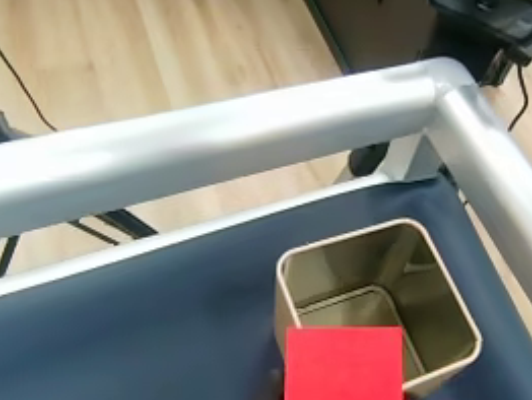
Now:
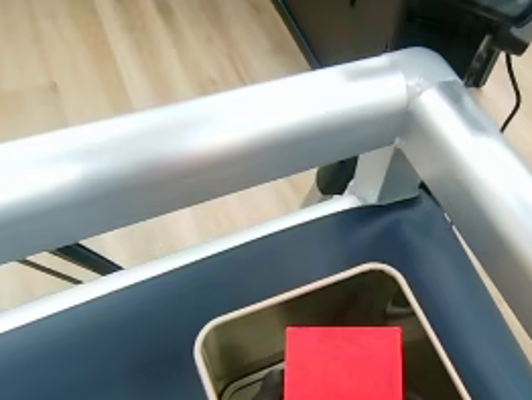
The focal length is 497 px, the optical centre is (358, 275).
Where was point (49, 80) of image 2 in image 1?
[86, 59]
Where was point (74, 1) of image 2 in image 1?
out of view
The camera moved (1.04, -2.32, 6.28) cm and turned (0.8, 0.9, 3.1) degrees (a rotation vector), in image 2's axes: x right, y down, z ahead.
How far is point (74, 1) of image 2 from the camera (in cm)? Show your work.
Same point in image 1: out of view, so can't triangulate
Estimated depth ≈ 147.5 cm
